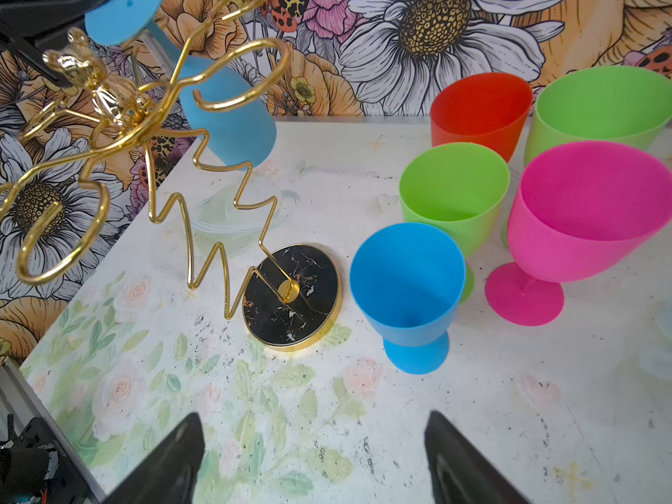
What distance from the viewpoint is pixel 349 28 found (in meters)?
0.50

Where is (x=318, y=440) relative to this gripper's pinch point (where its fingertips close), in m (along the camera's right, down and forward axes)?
(-0.012, 0.150, 0.226)

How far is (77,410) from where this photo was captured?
42.4 cm

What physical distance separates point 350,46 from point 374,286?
459 mm

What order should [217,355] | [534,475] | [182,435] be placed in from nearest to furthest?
[182,435] < [534,475] < [217,355]

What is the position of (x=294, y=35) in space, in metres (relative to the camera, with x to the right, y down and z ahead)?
(-0.082, -0.384, 0.551)

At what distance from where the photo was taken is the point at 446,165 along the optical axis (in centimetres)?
27.8

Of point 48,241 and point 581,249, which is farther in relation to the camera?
point 48,241

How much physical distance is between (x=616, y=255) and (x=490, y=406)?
176 millimetres

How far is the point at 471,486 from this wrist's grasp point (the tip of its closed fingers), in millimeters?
48

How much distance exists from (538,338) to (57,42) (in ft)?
1.64

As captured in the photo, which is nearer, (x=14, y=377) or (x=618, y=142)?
(x=618, y=142)

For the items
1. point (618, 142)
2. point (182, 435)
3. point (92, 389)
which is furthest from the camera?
point (92, 389)

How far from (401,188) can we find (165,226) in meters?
0.56

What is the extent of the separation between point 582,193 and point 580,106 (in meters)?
0.08

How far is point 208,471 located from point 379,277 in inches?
12.39

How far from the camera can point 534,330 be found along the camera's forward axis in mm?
322

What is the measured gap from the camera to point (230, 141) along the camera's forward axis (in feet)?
0.96

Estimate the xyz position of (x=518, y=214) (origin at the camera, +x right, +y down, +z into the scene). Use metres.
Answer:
(0.136, -0.025, 0.228)

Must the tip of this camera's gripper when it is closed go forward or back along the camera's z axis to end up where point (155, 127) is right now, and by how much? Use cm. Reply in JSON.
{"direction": "forward", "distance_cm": 8.5}

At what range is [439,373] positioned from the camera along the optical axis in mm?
323

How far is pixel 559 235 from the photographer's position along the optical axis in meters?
0.20

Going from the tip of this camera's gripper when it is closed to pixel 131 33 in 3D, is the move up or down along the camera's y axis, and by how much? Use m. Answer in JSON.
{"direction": "up", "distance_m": 0.193}

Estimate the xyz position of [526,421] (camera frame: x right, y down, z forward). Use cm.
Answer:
(18.4, 15.5, 28.4)

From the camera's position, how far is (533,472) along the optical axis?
0.26m

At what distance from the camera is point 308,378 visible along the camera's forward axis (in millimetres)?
356

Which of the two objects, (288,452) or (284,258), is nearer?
(288,452)
